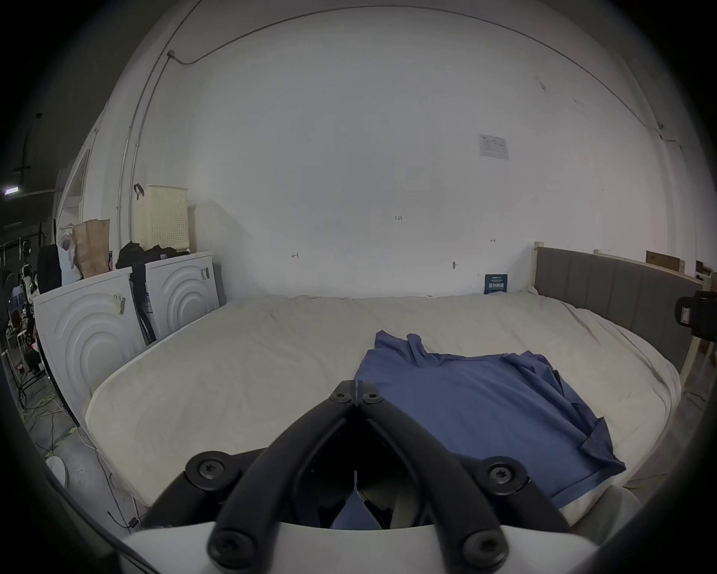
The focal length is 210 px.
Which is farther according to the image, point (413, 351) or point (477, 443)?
point (413, 351)

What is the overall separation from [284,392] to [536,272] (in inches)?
57.93

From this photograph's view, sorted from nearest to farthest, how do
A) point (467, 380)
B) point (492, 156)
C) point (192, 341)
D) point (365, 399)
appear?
point (365, 399)
point (467, 380)
point (192, 341)
point (492, 156)

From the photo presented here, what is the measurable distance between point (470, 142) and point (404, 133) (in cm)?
42.8

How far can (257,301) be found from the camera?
1153mm

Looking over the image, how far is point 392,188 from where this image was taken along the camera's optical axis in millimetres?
1142

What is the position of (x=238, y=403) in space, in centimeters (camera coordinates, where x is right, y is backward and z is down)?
(-27.3, -39.0, 26.3)

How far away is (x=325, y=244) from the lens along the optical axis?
125.6 cm

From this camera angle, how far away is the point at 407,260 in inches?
48.35

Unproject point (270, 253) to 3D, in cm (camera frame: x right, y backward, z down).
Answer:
(-57.8, -130.2, -22.8)

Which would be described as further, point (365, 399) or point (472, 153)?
point (472, 153)

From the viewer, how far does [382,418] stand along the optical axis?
0.073m

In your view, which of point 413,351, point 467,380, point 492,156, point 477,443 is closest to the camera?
point 477,443

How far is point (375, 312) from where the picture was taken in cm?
95.5

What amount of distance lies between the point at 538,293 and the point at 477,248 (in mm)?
500

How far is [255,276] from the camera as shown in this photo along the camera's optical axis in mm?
1349

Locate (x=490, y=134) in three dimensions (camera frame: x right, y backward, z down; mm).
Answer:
(864, -972, -1006)

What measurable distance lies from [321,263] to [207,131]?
1524 mm

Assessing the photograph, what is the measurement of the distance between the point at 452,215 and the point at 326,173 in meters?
0.791

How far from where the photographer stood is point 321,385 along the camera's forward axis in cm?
46.9

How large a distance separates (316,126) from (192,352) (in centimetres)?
138.6

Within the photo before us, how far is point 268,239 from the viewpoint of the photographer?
1284 millimetres

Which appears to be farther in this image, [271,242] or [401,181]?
[271,242]
